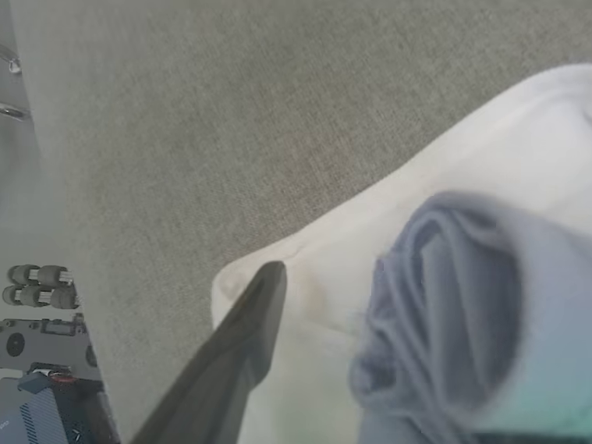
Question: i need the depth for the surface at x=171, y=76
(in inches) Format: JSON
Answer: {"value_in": 6.8}

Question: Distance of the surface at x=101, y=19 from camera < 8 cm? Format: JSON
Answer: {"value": false}

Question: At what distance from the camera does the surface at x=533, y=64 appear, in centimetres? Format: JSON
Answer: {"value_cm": 11.7}

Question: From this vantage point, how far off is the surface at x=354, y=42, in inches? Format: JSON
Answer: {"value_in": 5.6}

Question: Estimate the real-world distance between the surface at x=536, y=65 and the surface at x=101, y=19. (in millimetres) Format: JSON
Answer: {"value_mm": 197}

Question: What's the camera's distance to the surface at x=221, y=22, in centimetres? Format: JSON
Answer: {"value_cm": 16.7}

